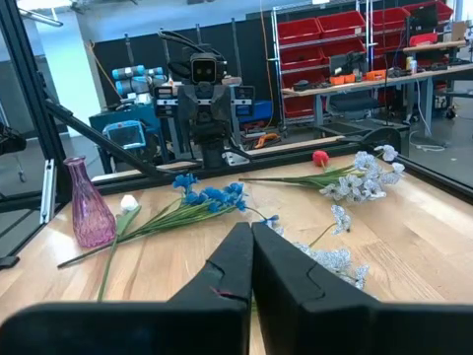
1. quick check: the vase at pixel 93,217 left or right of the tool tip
For the vase at pixel 93,217, it's left.
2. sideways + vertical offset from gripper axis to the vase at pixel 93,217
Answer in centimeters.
Move the gripper 21.5 centimeters to the left and 17.8 centimeters down.
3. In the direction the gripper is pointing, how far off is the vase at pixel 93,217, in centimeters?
The vase at pixel 93,217: 35.3 centimeters.
